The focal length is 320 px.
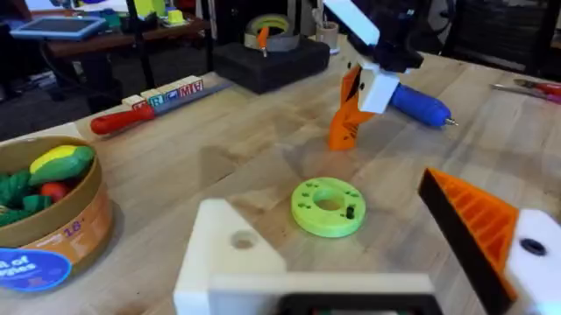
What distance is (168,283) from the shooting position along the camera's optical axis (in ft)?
1.033

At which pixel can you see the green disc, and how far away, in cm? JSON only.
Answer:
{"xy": [327, 207], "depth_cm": 39.9}

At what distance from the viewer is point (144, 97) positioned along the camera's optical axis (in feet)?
1.907

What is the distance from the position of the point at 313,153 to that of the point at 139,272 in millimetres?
290

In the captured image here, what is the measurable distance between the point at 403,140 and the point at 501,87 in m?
0.353

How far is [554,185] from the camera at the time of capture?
443 mm

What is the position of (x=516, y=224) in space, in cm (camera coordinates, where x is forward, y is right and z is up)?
(11.6, 8.7, -2.3)

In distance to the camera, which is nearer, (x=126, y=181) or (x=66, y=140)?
(x=66, y=140)

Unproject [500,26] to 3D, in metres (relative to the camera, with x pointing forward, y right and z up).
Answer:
(1.431, 1.000, 0.603)

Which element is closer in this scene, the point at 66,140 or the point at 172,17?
the point at 66,140

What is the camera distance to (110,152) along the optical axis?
19.43 inches

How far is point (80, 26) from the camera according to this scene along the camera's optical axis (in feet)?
4.223

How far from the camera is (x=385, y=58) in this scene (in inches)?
14.42

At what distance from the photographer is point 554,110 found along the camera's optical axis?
62.1cm

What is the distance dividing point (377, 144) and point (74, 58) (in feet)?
4.101

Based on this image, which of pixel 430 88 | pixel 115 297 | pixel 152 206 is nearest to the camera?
pixel 115 297

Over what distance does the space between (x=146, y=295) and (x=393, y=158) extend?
0.378 meters

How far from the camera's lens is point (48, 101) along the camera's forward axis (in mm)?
2450
